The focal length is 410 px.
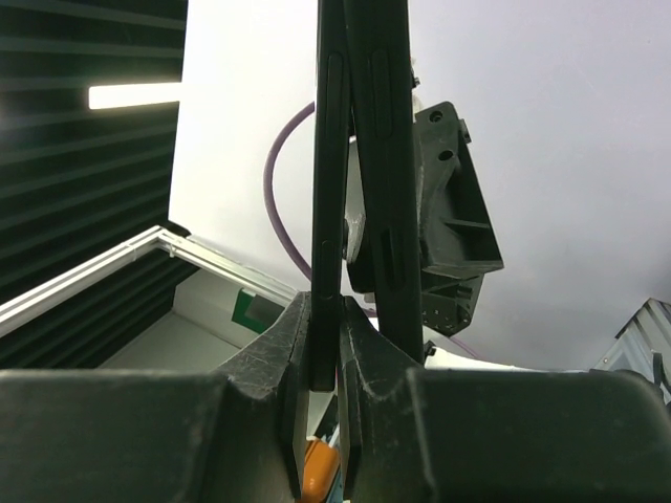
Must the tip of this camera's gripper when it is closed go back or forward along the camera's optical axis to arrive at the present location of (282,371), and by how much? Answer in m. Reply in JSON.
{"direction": "back", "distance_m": 0.072}

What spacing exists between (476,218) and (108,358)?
3596mm

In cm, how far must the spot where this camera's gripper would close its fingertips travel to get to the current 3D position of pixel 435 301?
22.7

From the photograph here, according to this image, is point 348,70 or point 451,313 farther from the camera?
point 451,313

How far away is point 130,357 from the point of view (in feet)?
10.741

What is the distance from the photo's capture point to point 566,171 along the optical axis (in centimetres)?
63.1

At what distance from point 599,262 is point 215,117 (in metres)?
0.713

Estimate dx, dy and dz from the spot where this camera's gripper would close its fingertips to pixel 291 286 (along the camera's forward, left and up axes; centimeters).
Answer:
(72.6, 8.4, -5.8)

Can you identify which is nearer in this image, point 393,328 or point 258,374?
point 258,374

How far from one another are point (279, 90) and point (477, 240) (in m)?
0.571

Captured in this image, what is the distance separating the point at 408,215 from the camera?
10.5cm

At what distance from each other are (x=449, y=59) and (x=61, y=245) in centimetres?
258.6

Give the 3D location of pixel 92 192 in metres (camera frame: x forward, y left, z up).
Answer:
(2.523, 1.483, 0.357)

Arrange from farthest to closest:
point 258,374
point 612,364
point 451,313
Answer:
point 612,364 → point 451,313 → point 258,374

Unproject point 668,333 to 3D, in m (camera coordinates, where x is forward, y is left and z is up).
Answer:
(0.597, -0.490, -0.122)

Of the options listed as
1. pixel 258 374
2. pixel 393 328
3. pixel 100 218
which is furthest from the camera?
pixel 100 218

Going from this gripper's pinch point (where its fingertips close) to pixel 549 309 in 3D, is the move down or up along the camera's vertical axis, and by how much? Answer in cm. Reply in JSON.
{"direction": "down", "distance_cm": 8.8}

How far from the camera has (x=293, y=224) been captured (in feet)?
2.653

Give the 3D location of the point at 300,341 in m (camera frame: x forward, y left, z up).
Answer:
(0.097, 0.008, -0.021)

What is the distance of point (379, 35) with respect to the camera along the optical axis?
87mm

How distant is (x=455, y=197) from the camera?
234 millimetres

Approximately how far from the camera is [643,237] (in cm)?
63.5

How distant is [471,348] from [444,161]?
684mm

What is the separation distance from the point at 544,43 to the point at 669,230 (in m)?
0.339

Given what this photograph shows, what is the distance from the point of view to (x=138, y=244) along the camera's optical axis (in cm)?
84.3

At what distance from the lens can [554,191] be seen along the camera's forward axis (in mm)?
649

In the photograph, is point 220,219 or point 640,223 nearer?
point 640,223
